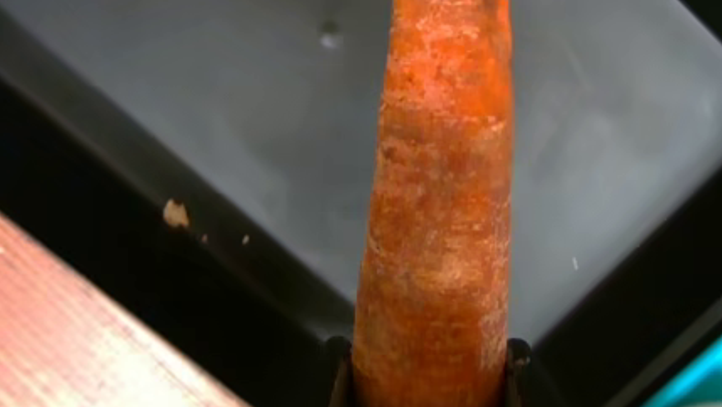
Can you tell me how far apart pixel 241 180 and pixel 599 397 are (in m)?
0.134

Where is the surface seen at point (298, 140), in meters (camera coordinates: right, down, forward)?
(-0.020, -0.021, 0.185)

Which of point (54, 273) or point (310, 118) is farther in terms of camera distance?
point (54, 273)

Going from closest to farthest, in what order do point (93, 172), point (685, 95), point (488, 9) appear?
point (488, 9) → point (685, 95) → point (93, 172)

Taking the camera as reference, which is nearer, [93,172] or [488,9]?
[488,9]

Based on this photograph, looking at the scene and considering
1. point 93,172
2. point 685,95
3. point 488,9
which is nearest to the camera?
point 488,9

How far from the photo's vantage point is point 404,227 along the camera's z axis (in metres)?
0.080

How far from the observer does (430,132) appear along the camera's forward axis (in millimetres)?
79

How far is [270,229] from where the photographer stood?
19.4 centimetres

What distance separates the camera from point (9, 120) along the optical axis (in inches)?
7.61

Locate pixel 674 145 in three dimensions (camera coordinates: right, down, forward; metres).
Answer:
(0.104, -0.019, 0.169)

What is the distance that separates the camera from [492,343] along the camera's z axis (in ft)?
0.262

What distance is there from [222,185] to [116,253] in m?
0.038

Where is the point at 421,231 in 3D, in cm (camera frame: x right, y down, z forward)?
(0.9, 0.4, 7.9)

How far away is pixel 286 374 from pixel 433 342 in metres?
0.123

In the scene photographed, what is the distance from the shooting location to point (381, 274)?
8.2 cm

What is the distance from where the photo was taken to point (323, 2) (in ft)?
0.568

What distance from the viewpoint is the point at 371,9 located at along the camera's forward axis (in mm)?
171

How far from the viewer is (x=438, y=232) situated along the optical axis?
0.078m

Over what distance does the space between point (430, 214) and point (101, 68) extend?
0.500ft

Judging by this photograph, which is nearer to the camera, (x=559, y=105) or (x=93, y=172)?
(x=559, y=105)

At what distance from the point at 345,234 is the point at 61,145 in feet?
0.329

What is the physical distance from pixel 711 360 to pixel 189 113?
0.659ft
